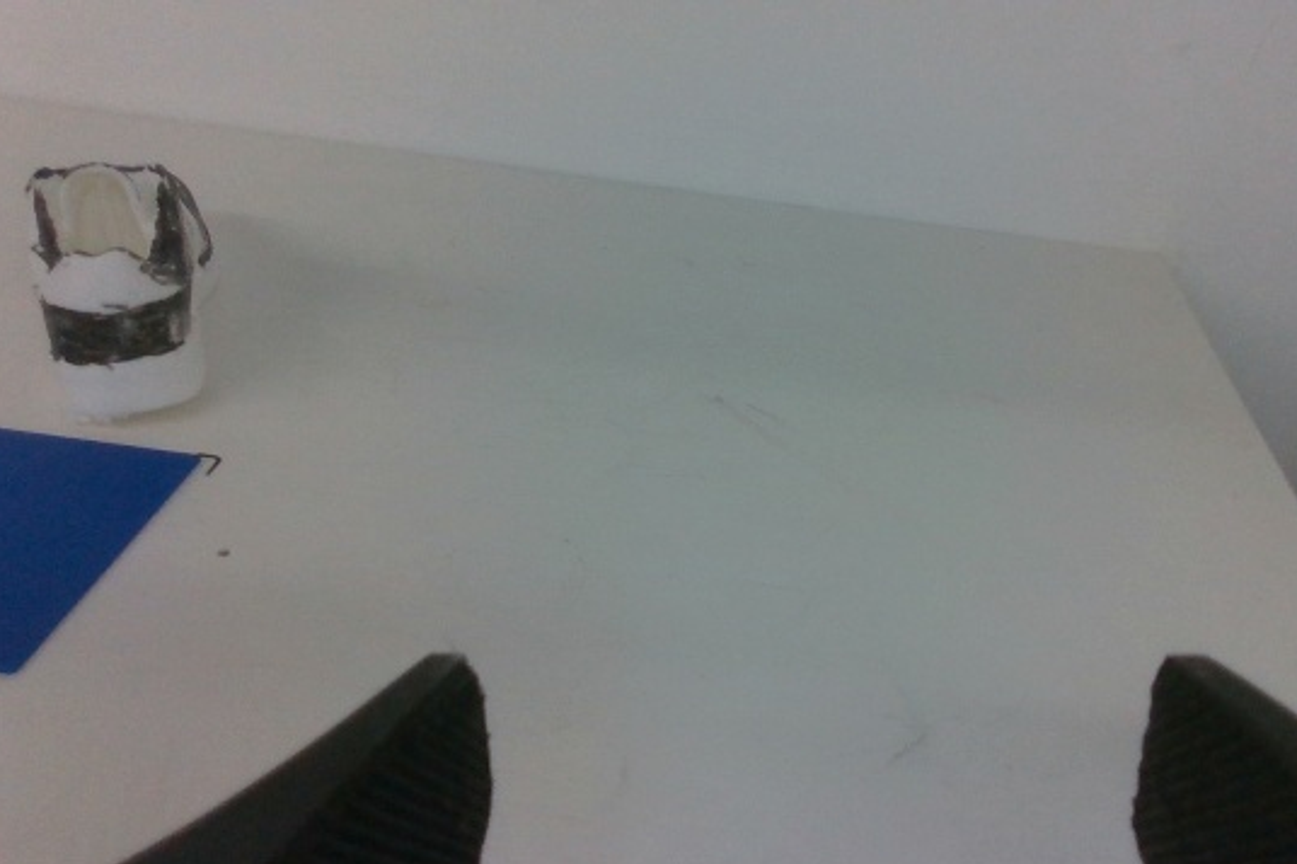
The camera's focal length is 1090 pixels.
The estimated length of the shoe is 8.4 cm.
From the lens, the mat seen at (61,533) is about 33.4 cm away.
